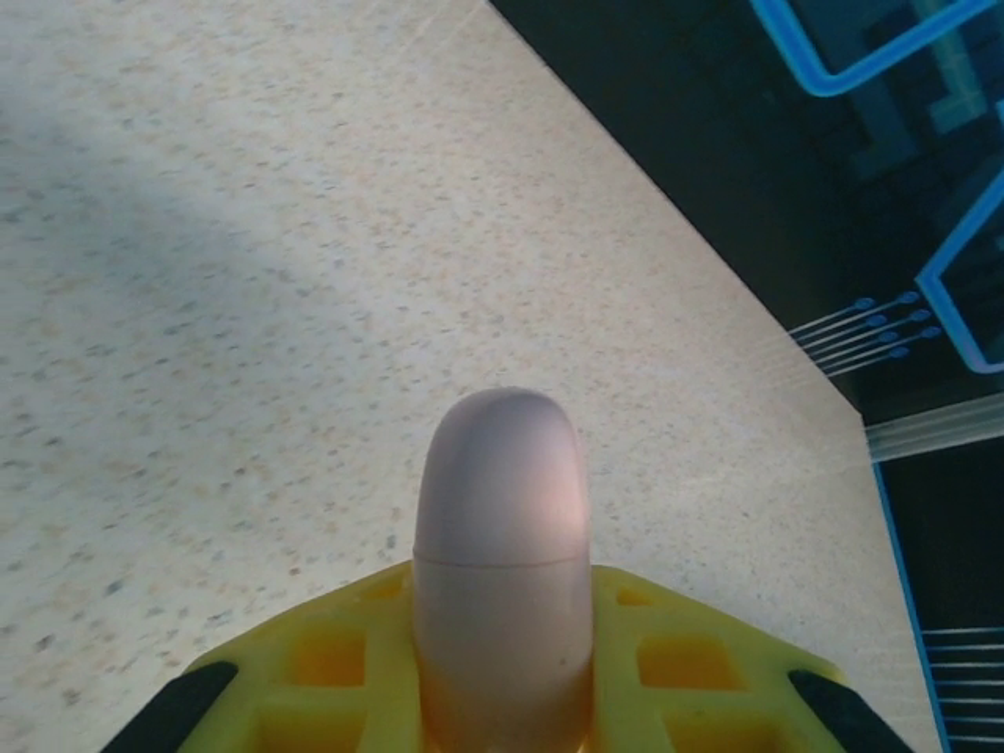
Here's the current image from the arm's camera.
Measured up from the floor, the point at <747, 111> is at 9.8 cm.
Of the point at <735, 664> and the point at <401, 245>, the point at <401, 245> is lower.
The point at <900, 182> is 16.6 cm above the floor.
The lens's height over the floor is 20.2 cm.
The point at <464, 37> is 0.0 cm above the floor.
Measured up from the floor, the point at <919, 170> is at 18.3 cm.
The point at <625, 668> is 16.1 cm above the floor.
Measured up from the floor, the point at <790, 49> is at 14.6 cm.
